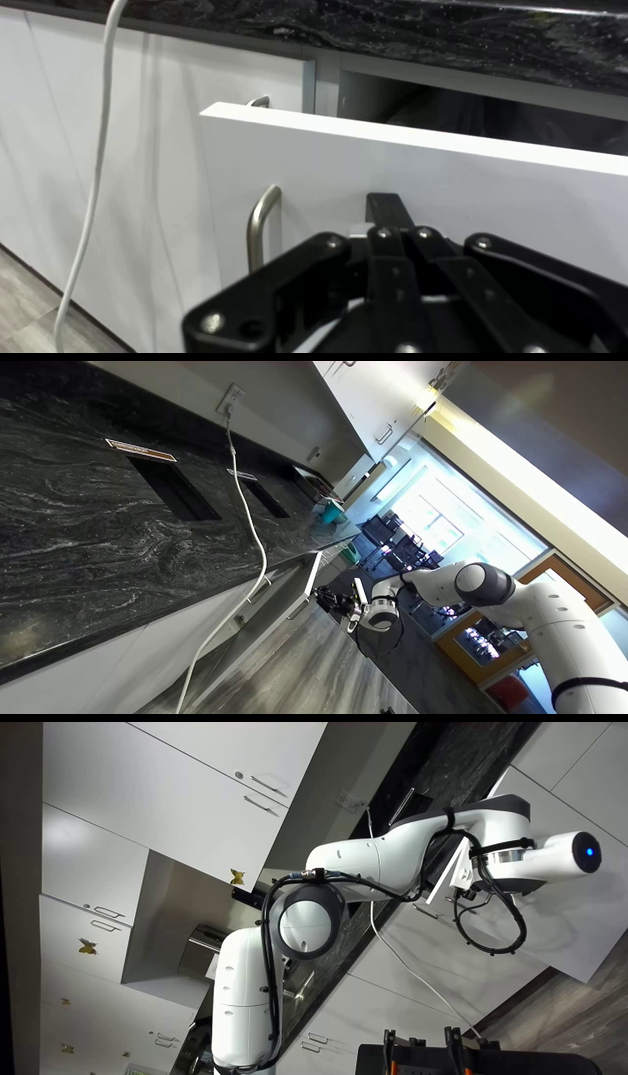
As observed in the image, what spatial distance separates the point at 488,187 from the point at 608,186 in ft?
0.143

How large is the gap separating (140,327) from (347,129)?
769mm

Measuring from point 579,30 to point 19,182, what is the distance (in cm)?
94.4

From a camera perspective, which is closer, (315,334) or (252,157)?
(315,334)

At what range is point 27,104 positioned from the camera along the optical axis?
57.3 centimetres

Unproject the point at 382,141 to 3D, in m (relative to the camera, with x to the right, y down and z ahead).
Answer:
(0.029, -0.016, 0.159)

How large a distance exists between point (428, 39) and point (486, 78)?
0.044 meters

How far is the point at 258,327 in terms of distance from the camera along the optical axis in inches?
3.42

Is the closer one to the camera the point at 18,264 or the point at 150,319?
the point at 150,319

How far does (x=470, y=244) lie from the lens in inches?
4.74

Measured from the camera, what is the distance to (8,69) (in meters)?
0.557

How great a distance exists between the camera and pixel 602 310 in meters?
0.092

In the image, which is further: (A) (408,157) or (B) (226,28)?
(B) (226,28)

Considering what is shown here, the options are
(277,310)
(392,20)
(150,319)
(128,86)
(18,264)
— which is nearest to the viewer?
(277,310)

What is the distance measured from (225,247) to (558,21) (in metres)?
0.220

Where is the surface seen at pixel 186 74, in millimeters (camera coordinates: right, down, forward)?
(-129, -102, 356)

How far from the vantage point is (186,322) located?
8.4cm

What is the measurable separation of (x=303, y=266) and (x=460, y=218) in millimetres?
93

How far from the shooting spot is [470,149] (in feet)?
0.506

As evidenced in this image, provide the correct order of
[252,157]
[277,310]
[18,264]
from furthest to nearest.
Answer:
[18,264]
[252,157]
[277,310]

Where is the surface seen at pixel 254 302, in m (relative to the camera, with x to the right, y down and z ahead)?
(-0.016, 0.032, 0.092)

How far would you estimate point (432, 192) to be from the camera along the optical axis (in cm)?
16.4

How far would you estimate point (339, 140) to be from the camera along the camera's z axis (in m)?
0.163
